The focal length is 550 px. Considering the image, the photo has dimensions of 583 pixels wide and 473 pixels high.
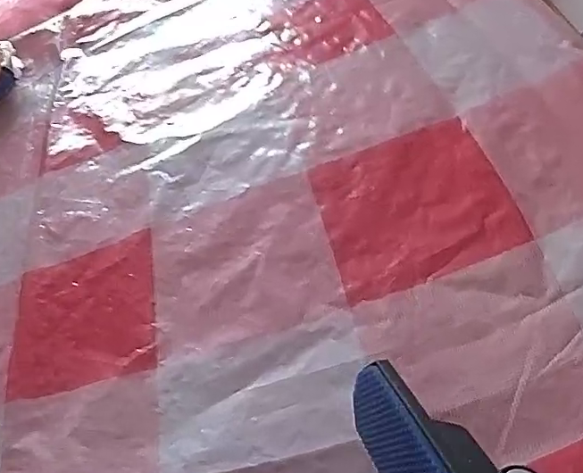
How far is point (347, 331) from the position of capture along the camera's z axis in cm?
14.5

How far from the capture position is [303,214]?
0.569 feet

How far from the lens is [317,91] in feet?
0.684

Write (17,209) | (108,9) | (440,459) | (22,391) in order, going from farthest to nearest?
1. (108,9)
2. (17,209)
3. (22,391)
4. (440,459)

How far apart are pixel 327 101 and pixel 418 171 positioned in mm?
51

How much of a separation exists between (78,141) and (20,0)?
0.620 metres

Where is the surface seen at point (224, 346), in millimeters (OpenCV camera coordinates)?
(-18, 31, 153)

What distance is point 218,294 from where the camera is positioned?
164 millimetres

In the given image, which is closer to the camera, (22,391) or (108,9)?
(22,391)

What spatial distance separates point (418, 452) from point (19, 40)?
368 millimetres

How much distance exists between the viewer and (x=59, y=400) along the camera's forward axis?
15.4cm

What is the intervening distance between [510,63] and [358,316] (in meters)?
0.112

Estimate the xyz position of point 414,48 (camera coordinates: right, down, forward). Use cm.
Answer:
(5.2, -7.3, 20.7)

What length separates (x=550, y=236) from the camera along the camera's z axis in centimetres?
14.3

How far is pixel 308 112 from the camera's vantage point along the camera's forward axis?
20.3 centimetres

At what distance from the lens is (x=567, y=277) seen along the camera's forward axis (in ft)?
0.442

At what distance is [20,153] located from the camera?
250 millimetres

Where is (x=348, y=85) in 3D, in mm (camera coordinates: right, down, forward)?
(23, -57, 204)

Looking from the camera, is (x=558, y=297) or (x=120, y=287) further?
(x=120, y=287)

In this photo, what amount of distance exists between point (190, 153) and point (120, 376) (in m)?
0.092

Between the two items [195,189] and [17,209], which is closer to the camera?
[195,189]

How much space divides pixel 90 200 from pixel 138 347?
0.077 metres

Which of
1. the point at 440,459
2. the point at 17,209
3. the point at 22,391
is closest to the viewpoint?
the point at 440,459
